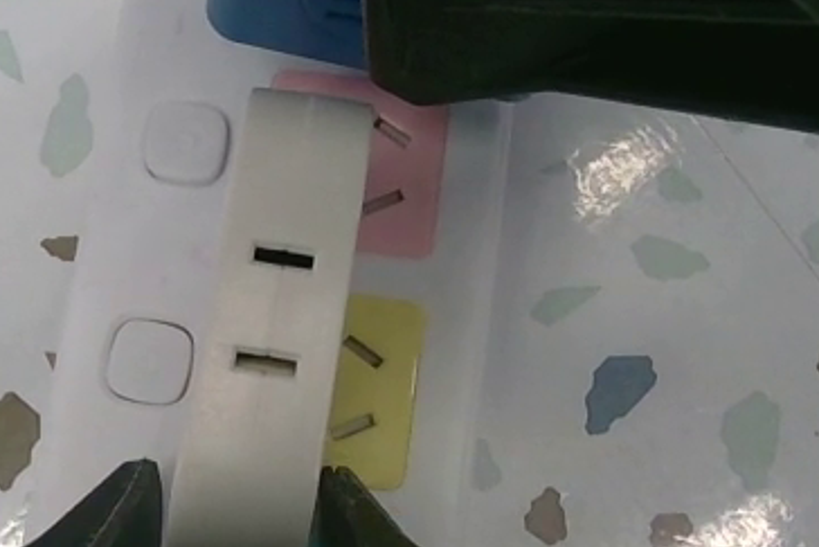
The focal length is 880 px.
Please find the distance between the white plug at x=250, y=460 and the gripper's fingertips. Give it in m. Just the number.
0.048
